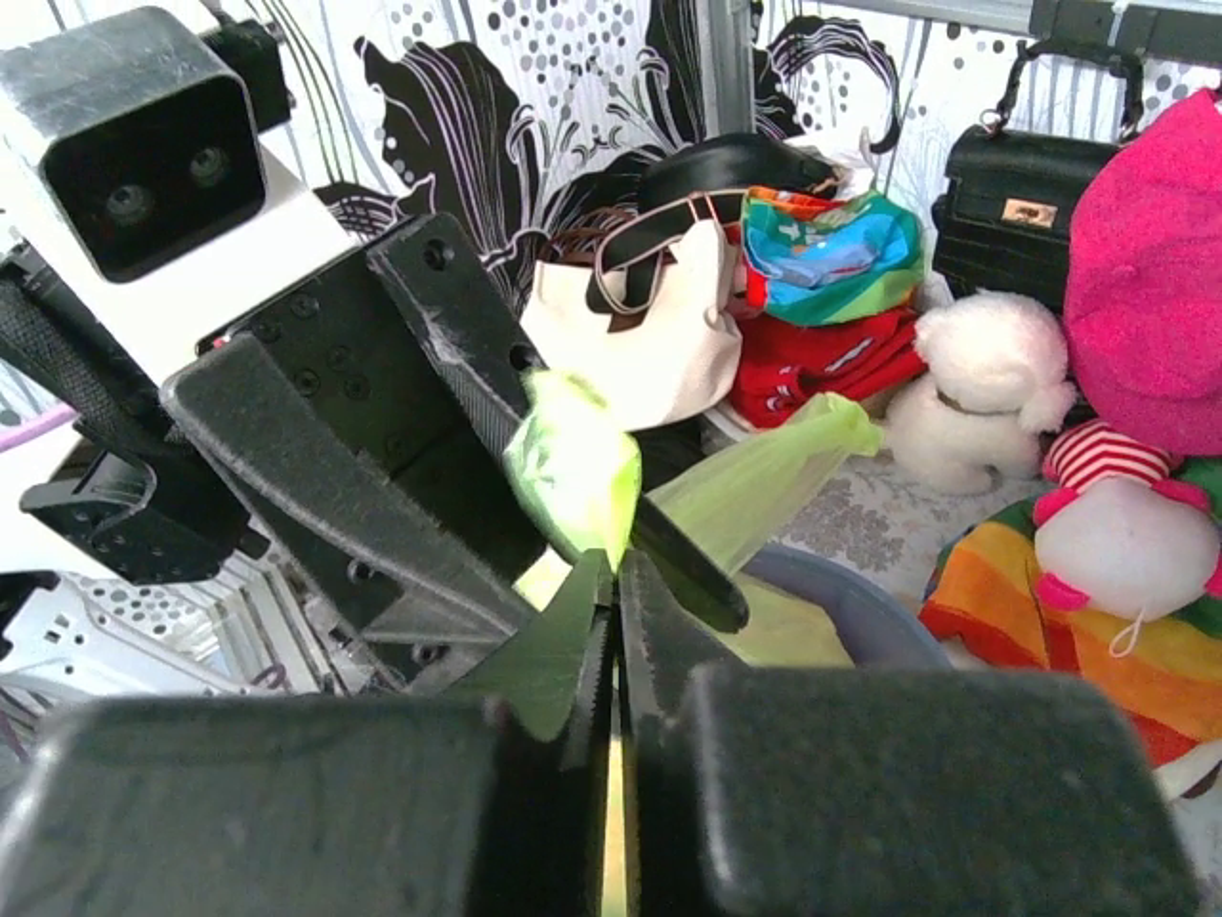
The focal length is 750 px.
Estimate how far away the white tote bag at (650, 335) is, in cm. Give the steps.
Real size ≈ 21.3 cm
Opposite edges: (607, 238), (687, 418)
Size in pixels = √((687 − 607)² + (418 − 238)²) = 197 px
Distance from the camera = focal length × real size ÷ size in pixels = 750 × 21.3 ÷ 197 = 81.1 cm
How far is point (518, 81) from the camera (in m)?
0.760
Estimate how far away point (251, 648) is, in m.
0.816
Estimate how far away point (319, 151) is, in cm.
68.2
